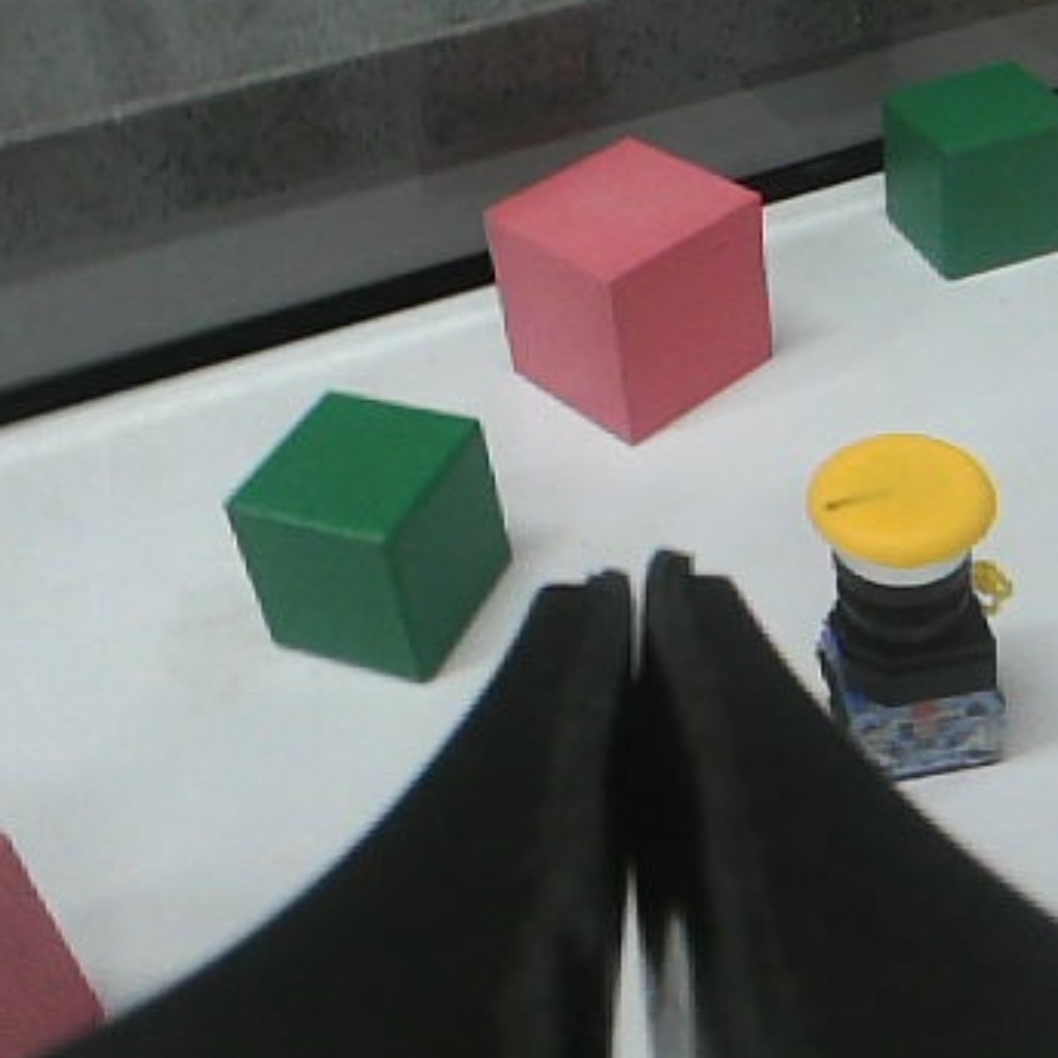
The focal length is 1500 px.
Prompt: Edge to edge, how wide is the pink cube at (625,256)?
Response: ~9.0 centimetres

